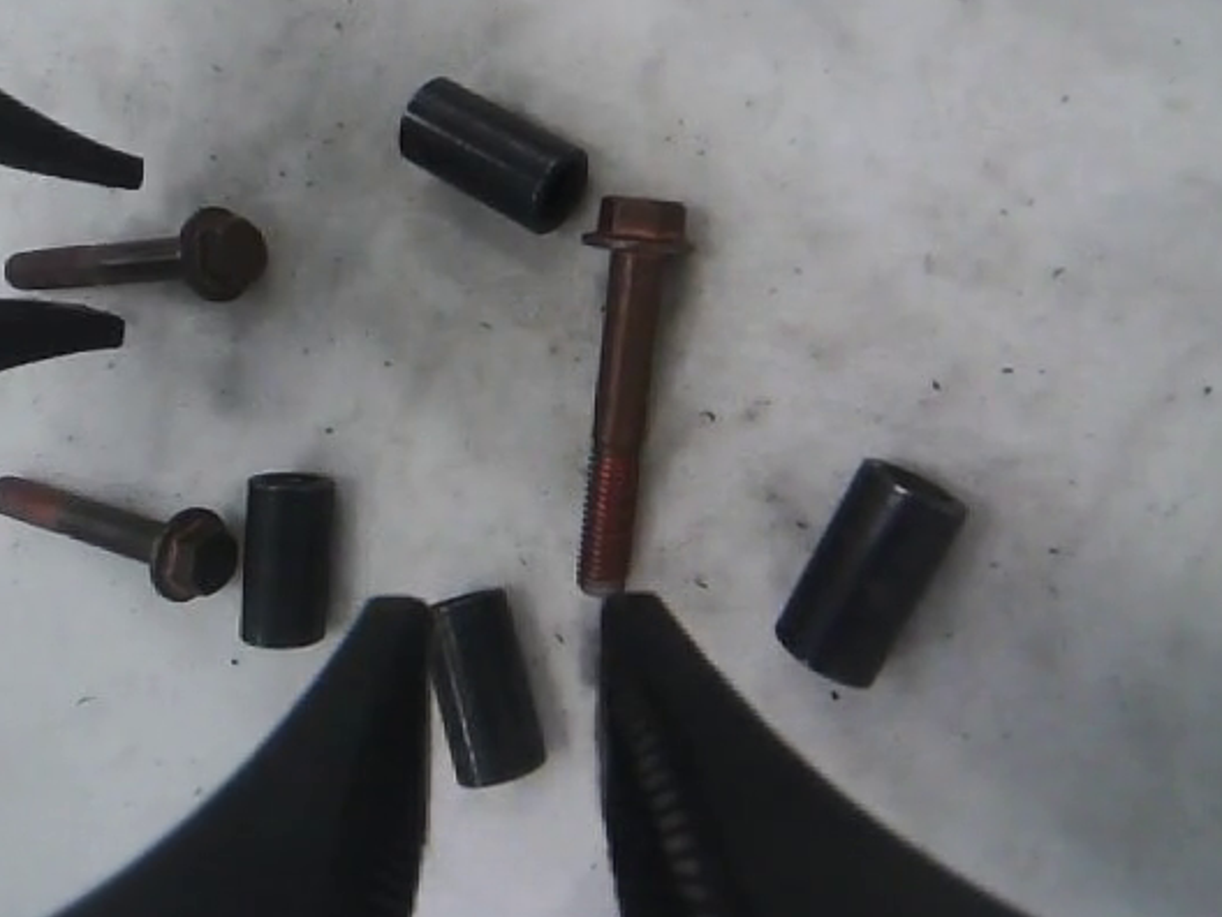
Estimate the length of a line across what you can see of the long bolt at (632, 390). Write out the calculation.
Physical size ~ 6.7 cm
Edges: (629, 560), (637, 198)
Size in the image = sqrt((637 - 629)**2 + (560 - 198)**2) = 362 px
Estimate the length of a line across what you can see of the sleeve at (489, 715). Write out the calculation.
Physical size ~ 3.4 cm
Edges: (462, 596), (504, 781)
Size in the image = sqrt((504 - 462)**2 + (781 - 596)**2) = 190 px
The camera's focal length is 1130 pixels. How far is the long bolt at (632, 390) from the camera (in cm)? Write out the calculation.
Distance from the camera = focal length * physical size / size in the image = 1130 * 6.7 / 362 = 20.9 cm
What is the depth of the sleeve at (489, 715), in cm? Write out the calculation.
Distance from the camera = focal length * physical size / size in the image = 1130 * 3.4 / 190 = 20.2 cm
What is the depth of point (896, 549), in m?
0.18
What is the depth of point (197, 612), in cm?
25.7
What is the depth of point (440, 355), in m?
0.23
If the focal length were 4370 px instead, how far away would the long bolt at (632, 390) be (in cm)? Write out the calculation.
Distance from the camera = focal length * physical size / size in the image = 4370 * 6.7 / 362 = 80.9 cm
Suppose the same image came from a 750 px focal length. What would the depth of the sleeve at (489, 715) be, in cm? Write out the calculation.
Distance from the camera = focal length * physical size / size in the image = 750 * 3.4 / 190 = 13.4 cm
